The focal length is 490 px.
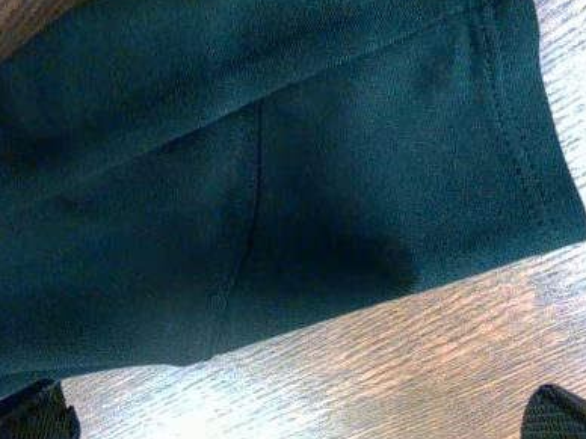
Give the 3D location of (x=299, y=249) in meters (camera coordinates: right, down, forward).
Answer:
(0.002, 0.009, 0.142)

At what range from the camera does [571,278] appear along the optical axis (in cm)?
13.2

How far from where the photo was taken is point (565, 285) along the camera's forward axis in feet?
0.44

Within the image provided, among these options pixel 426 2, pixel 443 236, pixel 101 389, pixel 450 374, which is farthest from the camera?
pixel 101 389

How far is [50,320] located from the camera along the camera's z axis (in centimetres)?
16.7

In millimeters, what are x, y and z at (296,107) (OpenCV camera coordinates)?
(1, -28, 125)

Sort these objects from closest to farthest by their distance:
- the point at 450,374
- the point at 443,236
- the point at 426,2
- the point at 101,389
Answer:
the point at 426,2 → the point at 443,236 → the point at 450,374 → the point at 101,389

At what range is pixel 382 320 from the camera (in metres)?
0.15

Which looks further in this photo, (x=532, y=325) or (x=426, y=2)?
(x=532, y=325)

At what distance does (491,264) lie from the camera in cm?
13.2

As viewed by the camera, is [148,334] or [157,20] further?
[148,334]

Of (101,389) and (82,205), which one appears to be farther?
(101,389)

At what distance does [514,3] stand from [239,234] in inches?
3.55

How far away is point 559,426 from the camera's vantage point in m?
0.08

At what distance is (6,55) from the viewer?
13.7 centimetres

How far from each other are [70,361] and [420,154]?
135mm

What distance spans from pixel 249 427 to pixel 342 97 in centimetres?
12.3

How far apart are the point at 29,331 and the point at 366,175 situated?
0.13 metres

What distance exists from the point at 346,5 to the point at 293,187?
0.05 m

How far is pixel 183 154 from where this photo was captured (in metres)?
0.14

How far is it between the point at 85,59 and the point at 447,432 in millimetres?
158

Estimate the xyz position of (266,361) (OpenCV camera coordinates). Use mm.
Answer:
(-9, 48, 164)

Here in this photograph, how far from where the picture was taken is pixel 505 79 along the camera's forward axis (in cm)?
11.5
